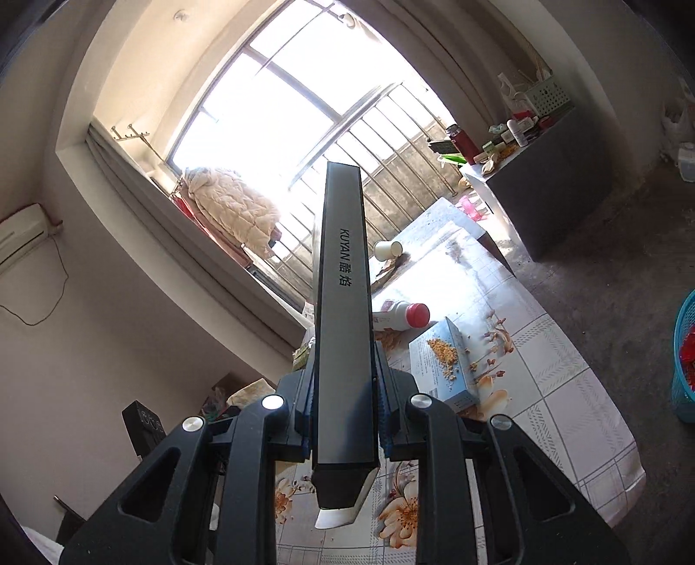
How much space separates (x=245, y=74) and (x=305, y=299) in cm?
247.7

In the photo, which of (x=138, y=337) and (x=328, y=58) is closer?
(x=138, y=337)

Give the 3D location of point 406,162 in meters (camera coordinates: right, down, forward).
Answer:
(0.531, -1.071, 2.058)

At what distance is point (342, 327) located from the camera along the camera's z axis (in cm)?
11.0

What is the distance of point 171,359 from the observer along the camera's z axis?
1.41 m

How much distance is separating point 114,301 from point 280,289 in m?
1.28

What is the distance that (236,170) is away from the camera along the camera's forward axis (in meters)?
2.19

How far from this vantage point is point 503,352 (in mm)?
266

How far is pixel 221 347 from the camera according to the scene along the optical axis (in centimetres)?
133.1

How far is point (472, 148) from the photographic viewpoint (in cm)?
94.5

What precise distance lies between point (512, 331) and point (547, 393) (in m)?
0.10

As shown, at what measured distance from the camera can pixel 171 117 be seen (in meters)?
2.12

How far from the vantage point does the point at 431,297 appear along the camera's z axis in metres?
0.48

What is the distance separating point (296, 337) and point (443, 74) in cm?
163.2

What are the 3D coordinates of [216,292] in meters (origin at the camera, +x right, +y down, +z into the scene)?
(-0.753, 0.022, 1.456)

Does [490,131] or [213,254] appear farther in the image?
[213,254]

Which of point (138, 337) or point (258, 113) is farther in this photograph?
point (258, 113)
